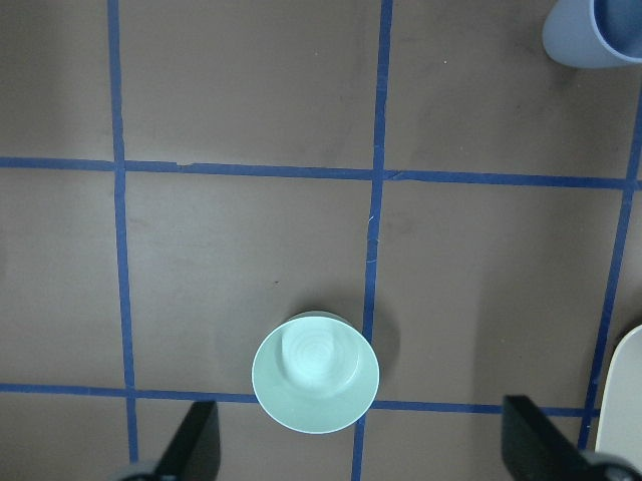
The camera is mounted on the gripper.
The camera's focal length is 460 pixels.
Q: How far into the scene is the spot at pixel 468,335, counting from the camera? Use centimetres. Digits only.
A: 47
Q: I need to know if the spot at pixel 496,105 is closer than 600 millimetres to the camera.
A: yes
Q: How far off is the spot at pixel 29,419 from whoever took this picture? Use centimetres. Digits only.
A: 50
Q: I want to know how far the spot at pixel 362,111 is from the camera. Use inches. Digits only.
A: 17
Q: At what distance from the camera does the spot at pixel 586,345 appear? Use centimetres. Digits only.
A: 47
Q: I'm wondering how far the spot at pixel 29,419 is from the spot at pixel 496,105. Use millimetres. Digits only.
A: 579
